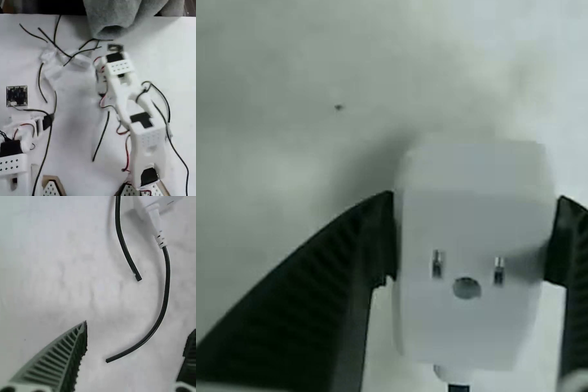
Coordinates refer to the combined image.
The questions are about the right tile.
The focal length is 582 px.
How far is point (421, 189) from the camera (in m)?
0.121
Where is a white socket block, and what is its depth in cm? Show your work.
Pixel: (469, 273)
Edges: (399, 256), (542, 265)
Size in pixels = √((542 − 399)² + (265 − 256)²) = 143 px
True size ≈ 3.1 cm
Depth = focal length × true size / size in pixels = 582 × 3.1 / 143 = 12.6 cm
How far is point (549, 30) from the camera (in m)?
0.138
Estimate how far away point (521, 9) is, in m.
0.137
